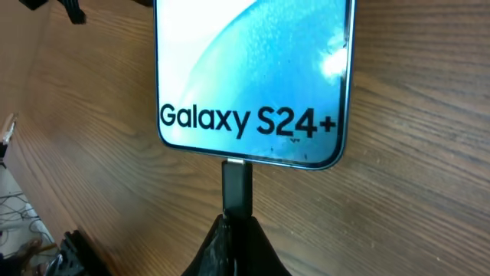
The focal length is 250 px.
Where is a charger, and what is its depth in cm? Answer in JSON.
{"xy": [236, 188], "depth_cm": 8.6}
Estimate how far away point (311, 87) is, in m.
0.07
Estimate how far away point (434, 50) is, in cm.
19.9
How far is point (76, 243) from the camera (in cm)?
39.3
